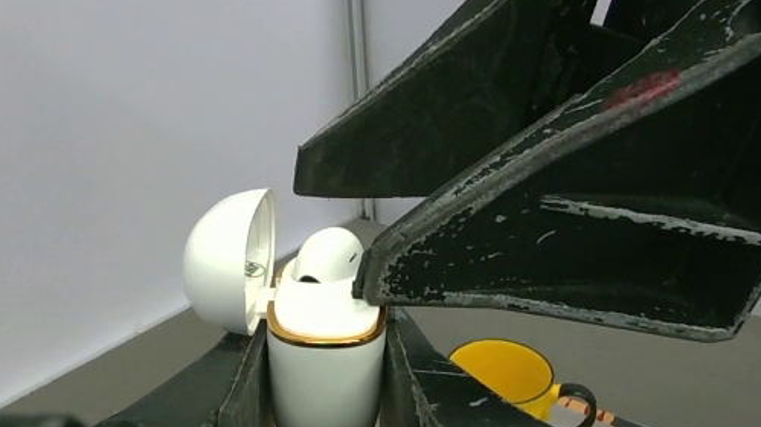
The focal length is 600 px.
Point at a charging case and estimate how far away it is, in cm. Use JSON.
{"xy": [327, 336], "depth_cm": 10.4}
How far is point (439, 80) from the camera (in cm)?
14.3
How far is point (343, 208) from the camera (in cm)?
107.5
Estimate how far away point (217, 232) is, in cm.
11.0
